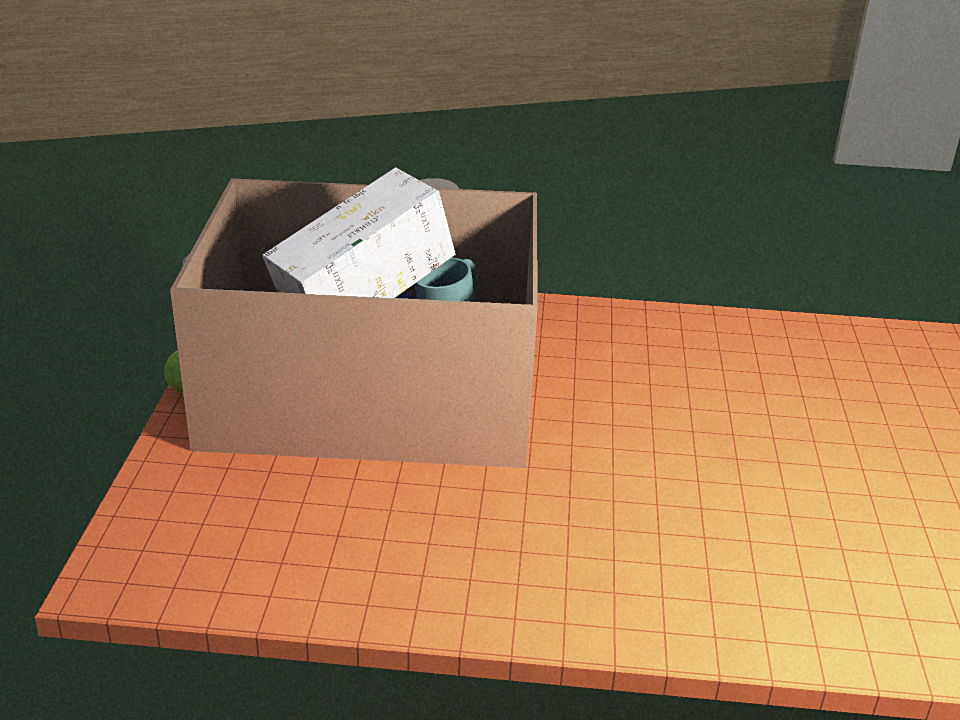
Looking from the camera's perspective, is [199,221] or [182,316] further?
[199,221]

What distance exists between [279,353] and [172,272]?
206.7cm

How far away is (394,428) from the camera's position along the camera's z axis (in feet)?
4.404

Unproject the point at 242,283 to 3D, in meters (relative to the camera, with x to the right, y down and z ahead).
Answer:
(-0.326, -0.105, 1.580)

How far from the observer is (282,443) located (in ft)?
4.463

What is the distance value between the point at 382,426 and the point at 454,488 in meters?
0.111

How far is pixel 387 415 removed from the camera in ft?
4.372

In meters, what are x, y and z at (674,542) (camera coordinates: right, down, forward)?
(0.213, 0.200, 1.263)

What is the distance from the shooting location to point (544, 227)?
11.705 feet

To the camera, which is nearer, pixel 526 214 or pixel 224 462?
pixel 224 462

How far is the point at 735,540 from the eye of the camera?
1.270 m

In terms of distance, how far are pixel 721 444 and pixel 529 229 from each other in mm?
376

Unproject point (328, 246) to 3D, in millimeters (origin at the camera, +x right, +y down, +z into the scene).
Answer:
(-170, -127, 1293)

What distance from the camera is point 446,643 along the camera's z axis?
3.697 ft

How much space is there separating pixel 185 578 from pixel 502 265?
23.92 inches

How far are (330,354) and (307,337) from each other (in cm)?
3.2

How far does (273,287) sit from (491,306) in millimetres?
451

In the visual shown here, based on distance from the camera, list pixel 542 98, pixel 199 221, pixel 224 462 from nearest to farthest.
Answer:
pixel 224 462, pixel 199 221, pixel 542 98

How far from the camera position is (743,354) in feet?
5.246

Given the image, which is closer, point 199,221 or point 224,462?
point 224,462

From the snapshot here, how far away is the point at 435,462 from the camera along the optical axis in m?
1.367

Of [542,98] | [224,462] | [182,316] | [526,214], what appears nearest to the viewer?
[182,316]

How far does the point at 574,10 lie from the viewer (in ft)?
14.249
